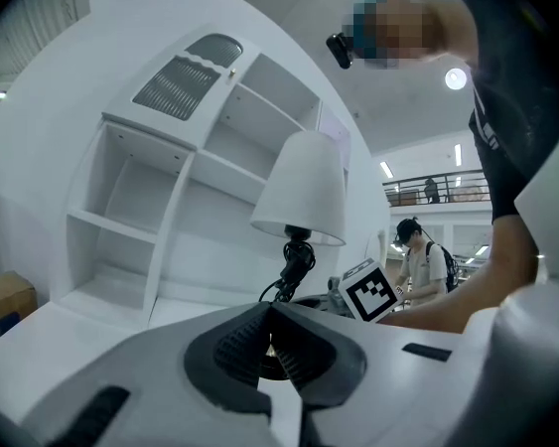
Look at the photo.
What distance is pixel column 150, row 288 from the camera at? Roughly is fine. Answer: 28 centimetres.
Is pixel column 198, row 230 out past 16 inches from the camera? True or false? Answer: True.
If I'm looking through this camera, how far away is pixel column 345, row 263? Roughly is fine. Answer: 112 centimetres.
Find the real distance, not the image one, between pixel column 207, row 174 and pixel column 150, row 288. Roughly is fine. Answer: 39 centimetres.
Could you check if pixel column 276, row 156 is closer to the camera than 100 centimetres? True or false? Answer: True.
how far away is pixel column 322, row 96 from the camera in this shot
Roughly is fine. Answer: 105 centimetres.
